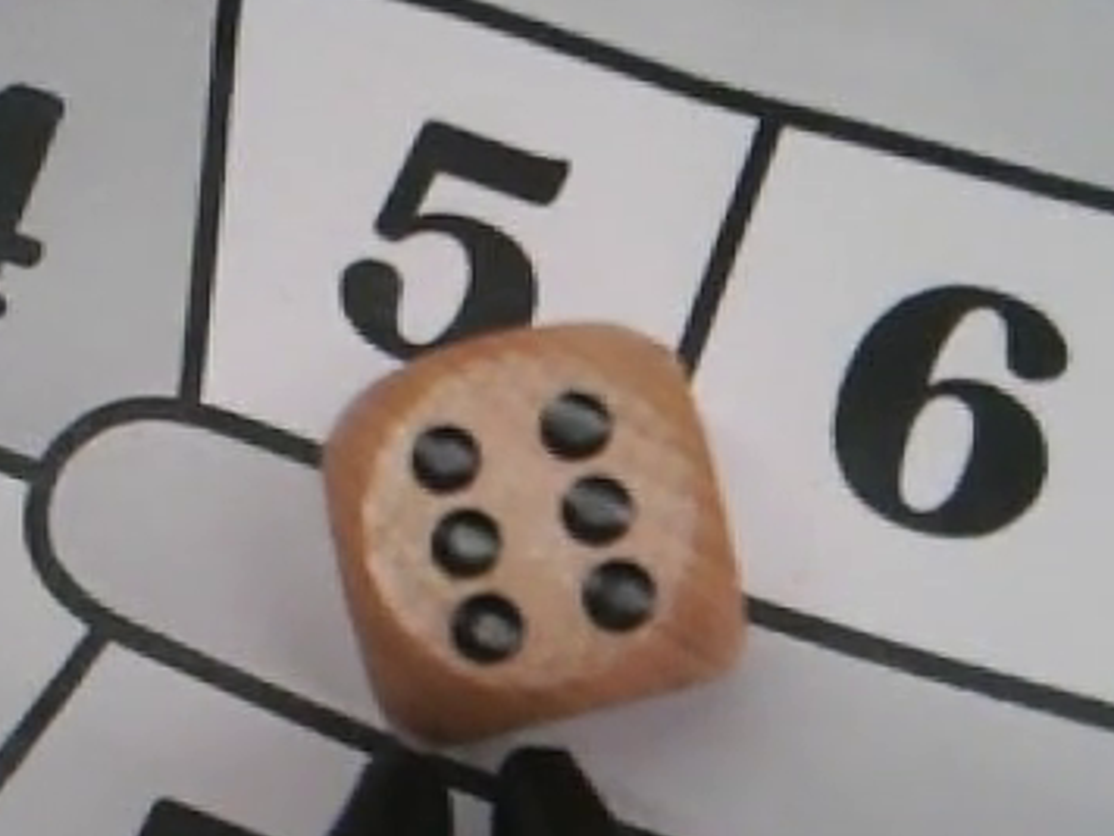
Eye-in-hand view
Query: Tell me how wide the die at (x=524, y=493) is. I need it in metres.
Result: 0.029 meters
